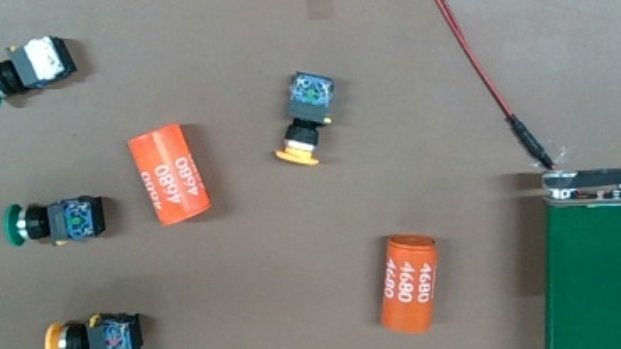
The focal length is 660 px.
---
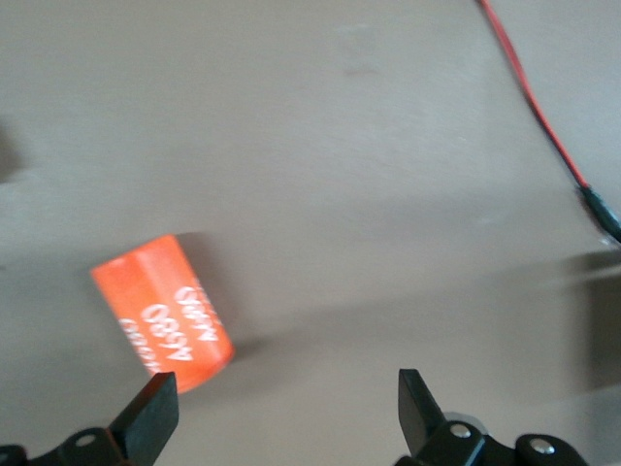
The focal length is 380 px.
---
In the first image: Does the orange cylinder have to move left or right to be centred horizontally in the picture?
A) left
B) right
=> A
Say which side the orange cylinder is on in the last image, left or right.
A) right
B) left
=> B
